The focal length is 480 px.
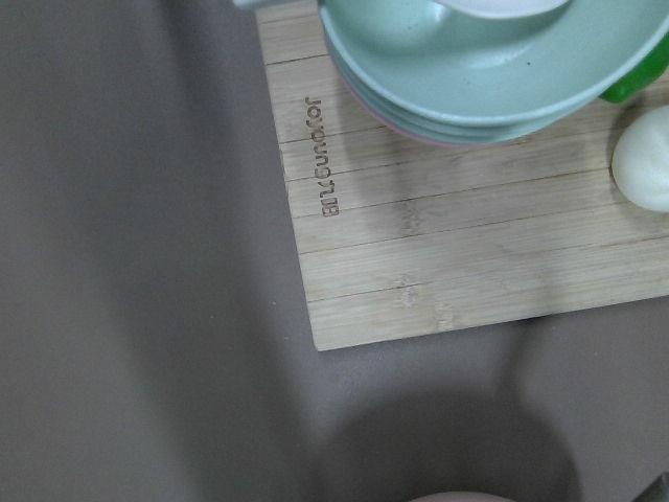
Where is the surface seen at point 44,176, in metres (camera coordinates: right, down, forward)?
(-0.184, -0.046, 0.304)

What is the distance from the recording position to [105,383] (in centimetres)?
32.5

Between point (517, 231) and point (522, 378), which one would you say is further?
point (522, 378)

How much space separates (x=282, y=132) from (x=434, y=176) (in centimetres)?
9.4

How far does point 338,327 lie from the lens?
0.995 feet

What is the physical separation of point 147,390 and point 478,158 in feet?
0.859

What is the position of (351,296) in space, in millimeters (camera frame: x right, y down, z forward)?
(10, 29, 300)

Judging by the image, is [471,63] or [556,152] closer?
[471,63]

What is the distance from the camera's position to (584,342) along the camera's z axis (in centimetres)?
32.3

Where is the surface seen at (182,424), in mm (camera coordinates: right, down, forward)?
(-105, 119, 330)

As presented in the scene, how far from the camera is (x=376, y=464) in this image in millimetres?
336

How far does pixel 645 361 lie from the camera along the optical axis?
1.067 ft

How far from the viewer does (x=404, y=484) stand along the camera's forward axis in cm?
33.8

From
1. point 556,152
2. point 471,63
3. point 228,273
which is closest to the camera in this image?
point 471,63

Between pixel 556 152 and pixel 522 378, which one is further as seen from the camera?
pixel 522 378

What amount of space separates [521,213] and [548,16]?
117 millimetres

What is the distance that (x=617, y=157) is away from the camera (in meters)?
0.277

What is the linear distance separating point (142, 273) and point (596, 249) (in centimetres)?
28.6

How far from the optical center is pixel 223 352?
0.323 m

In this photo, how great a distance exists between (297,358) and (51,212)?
18.3 cm

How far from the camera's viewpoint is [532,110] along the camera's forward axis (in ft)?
0.604

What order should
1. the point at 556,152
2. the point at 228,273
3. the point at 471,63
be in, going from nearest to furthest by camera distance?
the point at 471,63 → the point at 556,152 → the point at 228,273

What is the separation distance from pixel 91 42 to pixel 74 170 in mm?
79
